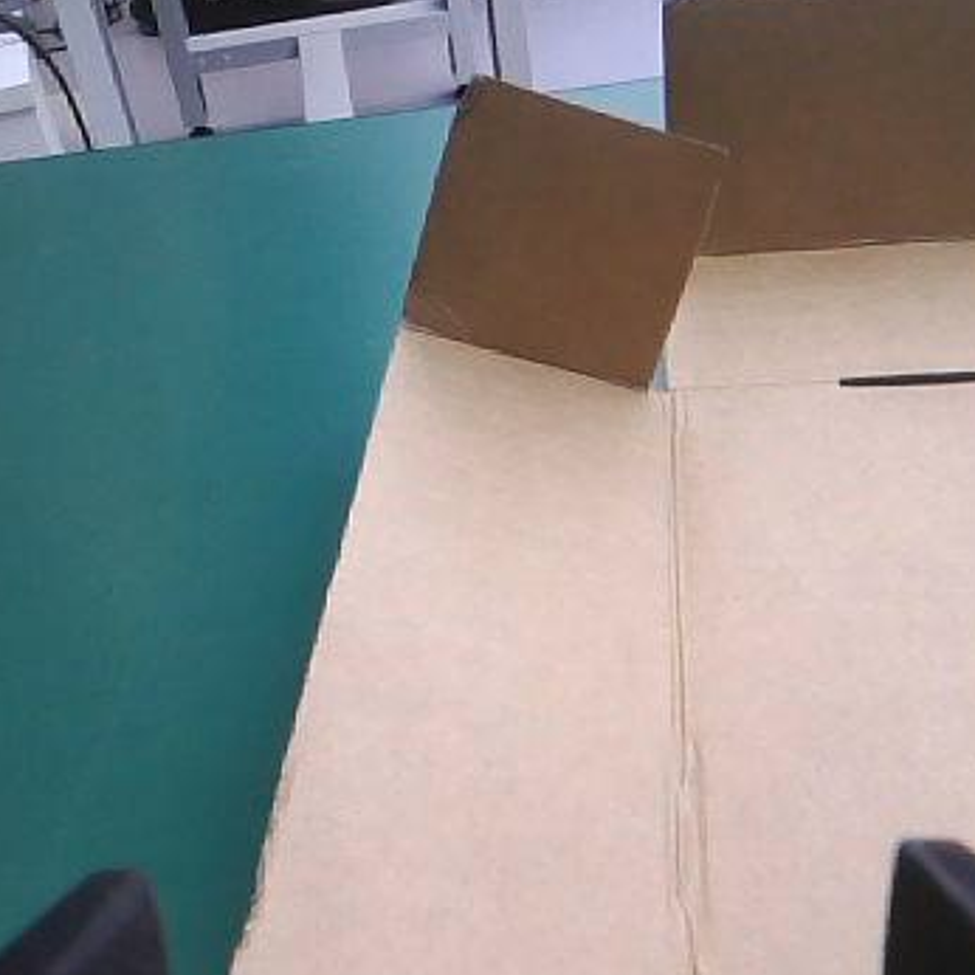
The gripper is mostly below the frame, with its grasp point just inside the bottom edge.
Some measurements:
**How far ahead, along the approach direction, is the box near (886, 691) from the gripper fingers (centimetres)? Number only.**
23.6

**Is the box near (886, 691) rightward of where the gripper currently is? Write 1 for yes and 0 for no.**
1

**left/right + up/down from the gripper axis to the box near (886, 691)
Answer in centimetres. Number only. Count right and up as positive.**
10.2, -8.5

